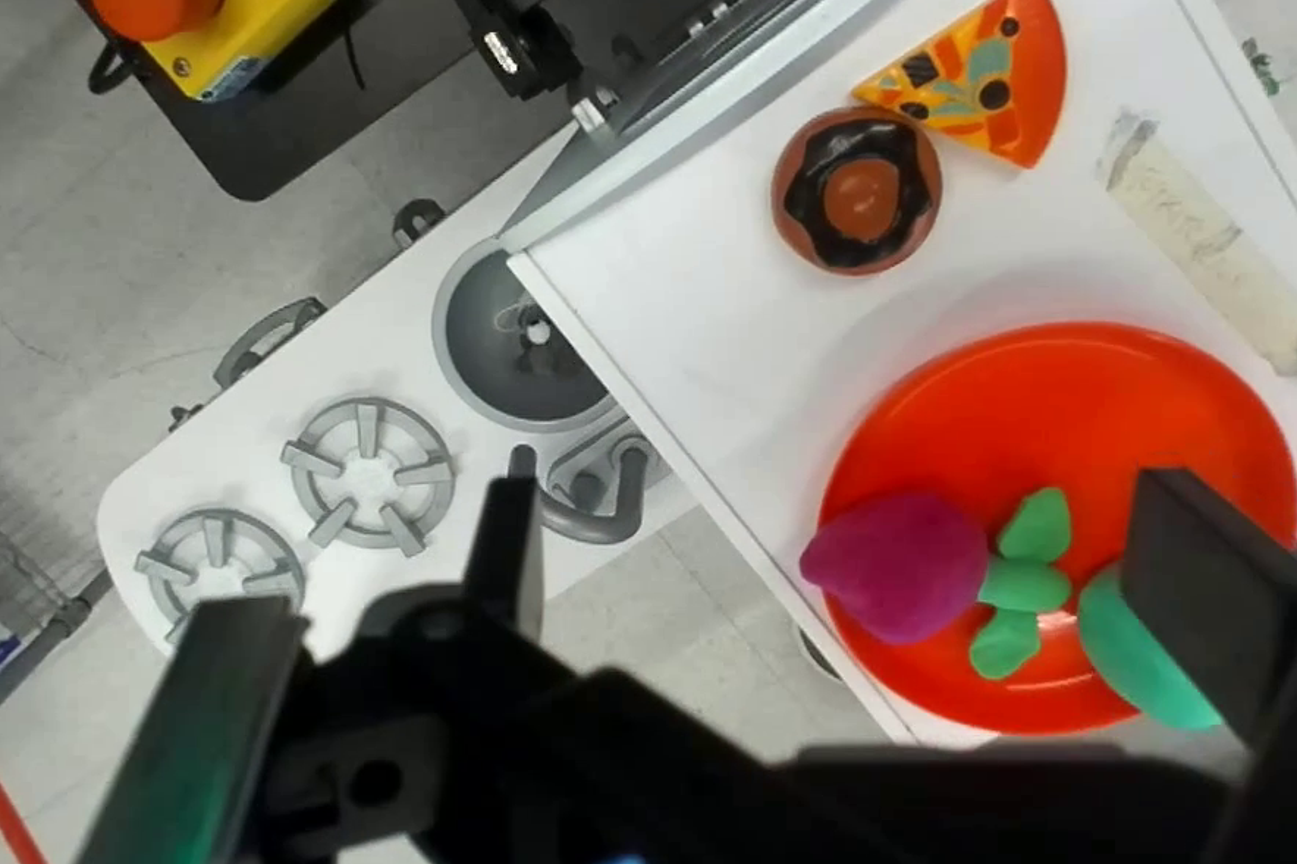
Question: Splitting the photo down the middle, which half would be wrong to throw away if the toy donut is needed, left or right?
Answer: right

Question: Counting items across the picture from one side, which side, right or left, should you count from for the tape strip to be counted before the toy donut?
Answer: right

